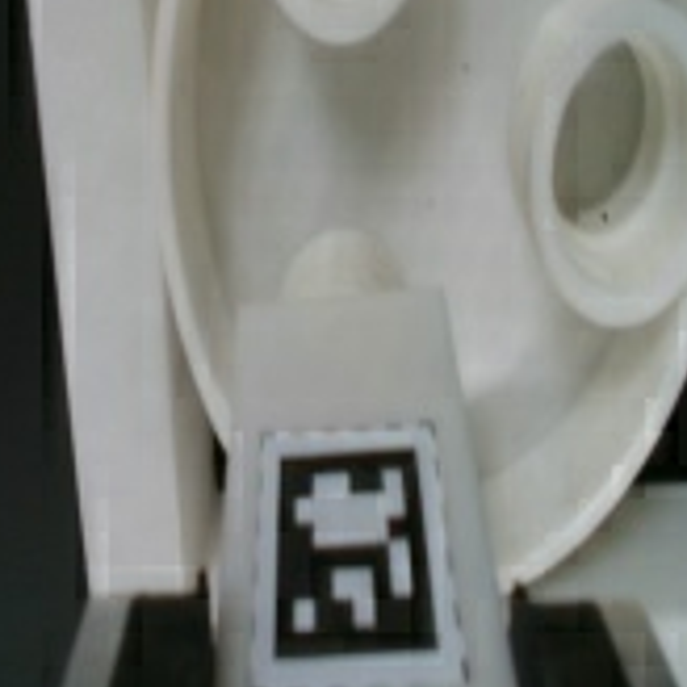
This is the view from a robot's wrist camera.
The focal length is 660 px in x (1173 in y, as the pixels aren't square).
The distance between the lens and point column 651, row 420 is 127mm.
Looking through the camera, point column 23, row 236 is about 152mm away.
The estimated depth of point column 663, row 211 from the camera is 127mm.
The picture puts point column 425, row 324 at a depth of 94mm.
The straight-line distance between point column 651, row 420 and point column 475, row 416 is 36mm.
